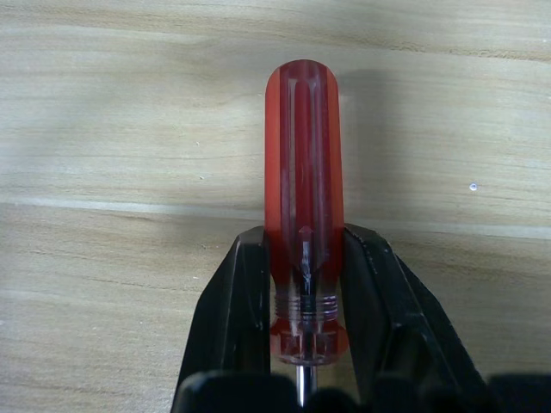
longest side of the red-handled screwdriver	91 millimetres
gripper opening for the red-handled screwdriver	21 millimetres
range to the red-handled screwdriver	89 millimetres
